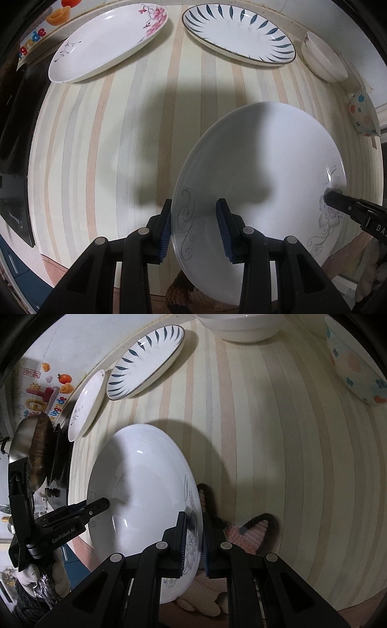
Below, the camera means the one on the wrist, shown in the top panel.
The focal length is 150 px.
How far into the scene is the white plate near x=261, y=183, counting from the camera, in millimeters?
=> 135 mm.
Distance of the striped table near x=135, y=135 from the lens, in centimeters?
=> 13.4 cm.
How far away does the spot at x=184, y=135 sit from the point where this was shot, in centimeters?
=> 13.8 cm.
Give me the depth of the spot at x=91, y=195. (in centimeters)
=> 12.5 cm.
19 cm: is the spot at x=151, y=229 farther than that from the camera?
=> No.
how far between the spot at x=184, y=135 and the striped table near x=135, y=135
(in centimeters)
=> 4.8 cm.
